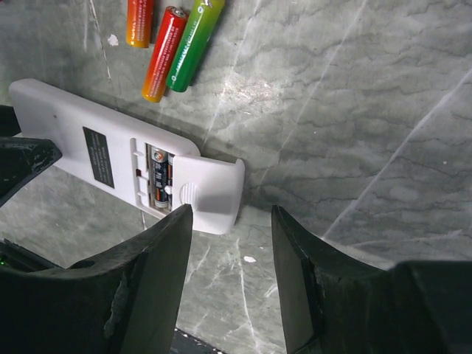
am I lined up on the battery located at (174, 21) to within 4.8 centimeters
Nope

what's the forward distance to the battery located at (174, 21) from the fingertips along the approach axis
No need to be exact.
0.04 meters

